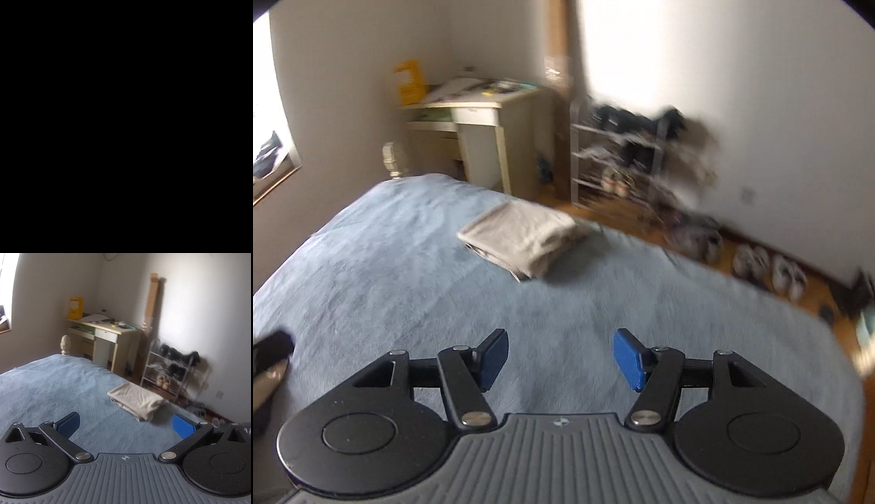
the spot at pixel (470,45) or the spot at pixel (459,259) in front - The spot at pixel (459,259)
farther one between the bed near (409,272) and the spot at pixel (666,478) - The bed near (409,272)
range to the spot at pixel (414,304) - 58cm
